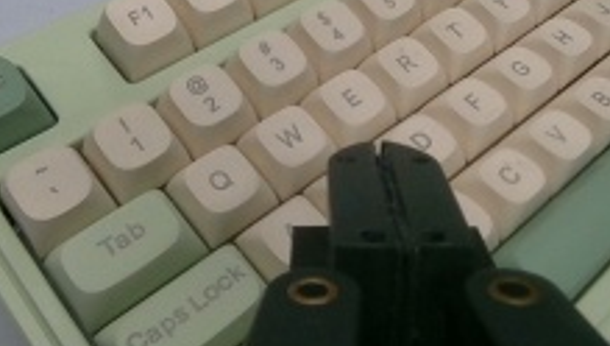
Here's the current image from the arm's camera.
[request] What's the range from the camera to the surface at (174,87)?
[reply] around 13.6 centimetres
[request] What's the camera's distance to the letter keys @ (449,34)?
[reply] around 15.8 centimetres
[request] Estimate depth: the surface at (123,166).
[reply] around 12.6 centimetres
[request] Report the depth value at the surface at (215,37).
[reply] around 15.4 centimetres
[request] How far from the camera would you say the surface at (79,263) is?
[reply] around 11.6 centimetres
